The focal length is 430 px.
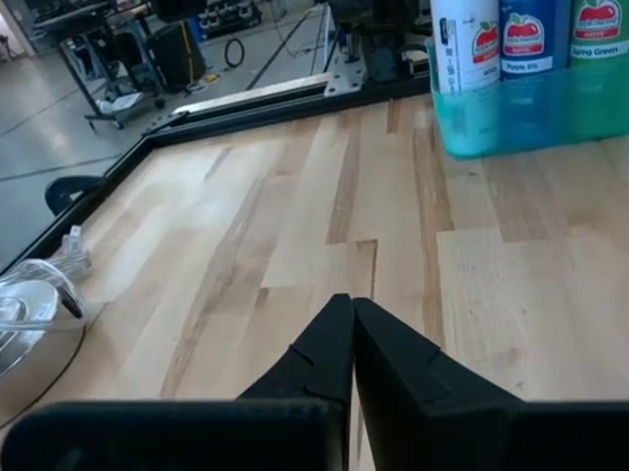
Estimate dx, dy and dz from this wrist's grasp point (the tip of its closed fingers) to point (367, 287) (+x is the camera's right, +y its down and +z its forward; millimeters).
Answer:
(26, 15, 181)

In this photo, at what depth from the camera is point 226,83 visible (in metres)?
3.92

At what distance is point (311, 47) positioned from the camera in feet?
13.46

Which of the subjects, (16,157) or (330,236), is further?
(16,157)

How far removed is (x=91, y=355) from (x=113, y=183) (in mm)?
310

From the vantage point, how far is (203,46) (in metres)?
4.94

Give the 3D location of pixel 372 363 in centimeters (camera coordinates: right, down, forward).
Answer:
(1.1, 2.4, 8.1)

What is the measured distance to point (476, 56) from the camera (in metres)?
0.33

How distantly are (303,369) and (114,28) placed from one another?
4.40m

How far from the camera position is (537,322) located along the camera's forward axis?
0.764ft

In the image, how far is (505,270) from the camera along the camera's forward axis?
26.9cm

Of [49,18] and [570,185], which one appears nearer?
[570,185]

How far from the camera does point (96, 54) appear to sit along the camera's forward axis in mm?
3711

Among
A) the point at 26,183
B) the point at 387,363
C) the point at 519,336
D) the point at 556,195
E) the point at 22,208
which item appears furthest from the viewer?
the point at 26,183

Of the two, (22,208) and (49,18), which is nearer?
(22,208)

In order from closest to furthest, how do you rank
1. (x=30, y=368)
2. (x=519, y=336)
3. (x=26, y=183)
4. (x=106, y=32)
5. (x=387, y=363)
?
(x=387, y=363) → (x=519, y=336) → (x=30, y=368) → (x=26, y=183) → (x=106, y=32)

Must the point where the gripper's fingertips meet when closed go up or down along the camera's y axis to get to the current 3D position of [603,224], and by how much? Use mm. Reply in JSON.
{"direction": "up", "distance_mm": 27}

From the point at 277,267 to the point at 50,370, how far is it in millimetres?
176

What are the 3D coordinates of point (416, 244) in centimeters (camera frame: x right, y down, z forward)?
(7.5, 0.6, 31.3)

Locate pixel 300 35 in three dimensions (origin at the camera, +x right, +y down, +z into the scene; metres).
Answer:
(-0.148, -2.161, 4.593)

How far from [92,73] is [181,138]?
413.6cm

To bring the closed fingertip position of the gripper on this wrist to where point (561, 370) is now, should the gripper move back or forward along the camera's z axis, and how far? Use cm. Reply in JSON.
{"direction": "forward", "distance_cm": 9.8}

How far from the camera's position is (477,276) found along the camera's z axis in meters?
0.27

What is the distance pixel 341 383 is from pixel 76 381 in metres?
0.30

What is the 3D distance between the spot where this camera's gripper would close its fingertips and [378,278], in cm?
18.8

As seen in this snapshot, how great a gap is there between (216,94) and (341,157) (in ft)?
11.65

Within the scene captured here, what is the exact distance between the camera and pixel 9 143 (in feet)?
14.37
